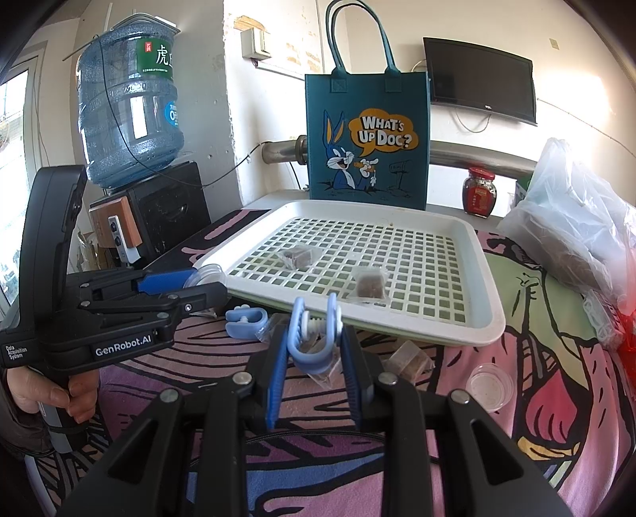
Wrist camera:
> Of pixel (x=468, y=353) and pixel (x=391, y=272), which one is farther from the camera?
pixel (x=391, y=272)
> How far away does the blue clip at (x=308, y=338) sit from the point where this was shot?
126 mm
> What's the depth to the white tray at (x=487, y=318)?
163 mm
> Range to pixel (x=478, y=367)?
155 mm
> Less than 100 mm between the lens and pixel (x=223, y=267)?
no
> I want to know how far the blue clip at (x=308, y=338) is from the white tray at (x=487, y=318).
152 mm
